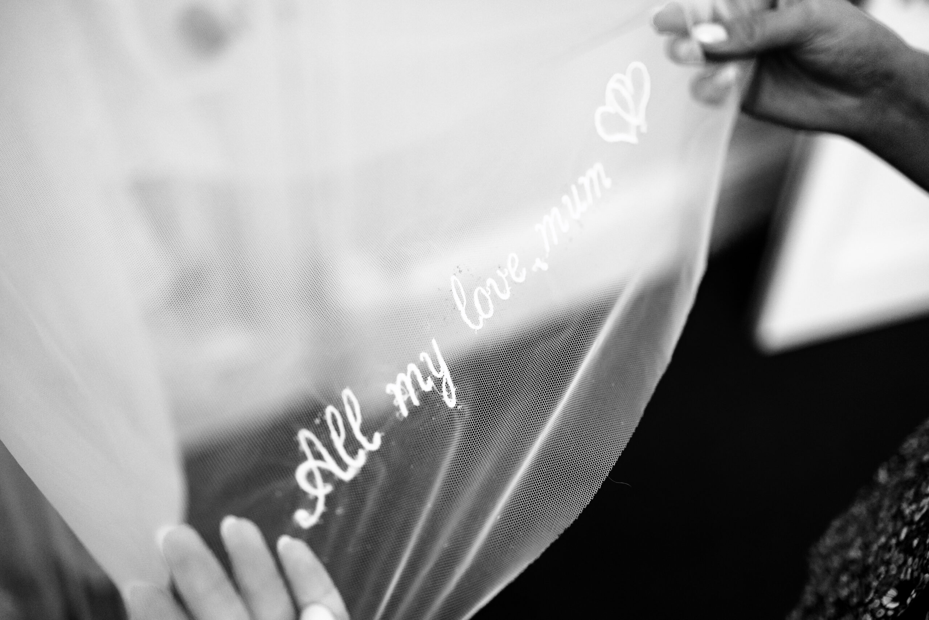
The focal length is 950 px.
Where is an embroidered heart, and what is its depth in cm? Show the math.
Location: (624, 105)
Edges: (612, 141), (639, 62)
Size in the image = sqrt((639 - 612)^2 + (141 - 62)^2) = 83 px
True size ≈ 3.4 cm
Depth = focal length * true size / size in the image = 950 * 3.4 / 83 = 38.9 cm
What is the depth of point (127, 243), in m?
0.303
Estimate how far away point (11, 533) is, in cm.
33.1
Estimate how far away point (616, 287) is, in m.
0.392
